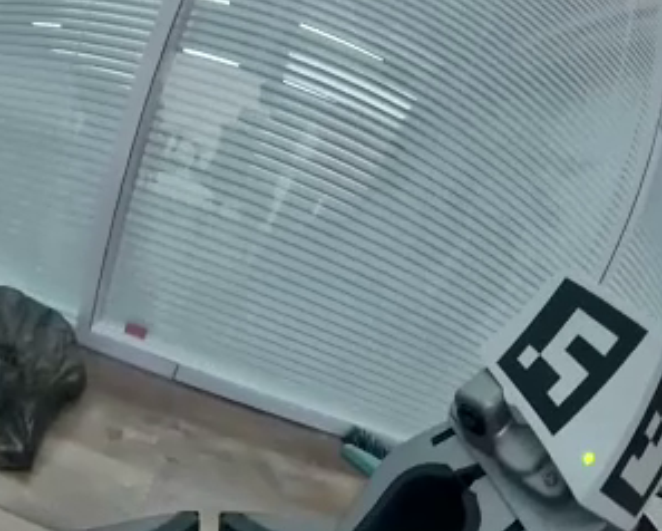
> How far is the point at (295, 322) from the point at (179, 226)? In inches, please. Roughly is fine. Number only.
13
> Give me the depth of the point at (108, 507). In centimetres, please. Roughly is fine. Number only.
30
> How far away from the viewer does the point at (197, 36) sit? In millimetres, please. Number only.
588
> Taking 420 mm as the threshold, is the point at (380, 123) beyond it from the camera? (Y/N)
Y
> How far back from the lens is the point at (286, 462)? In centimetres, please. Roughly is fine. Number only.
60
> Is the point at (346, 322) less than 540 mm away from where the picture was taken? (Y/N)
N
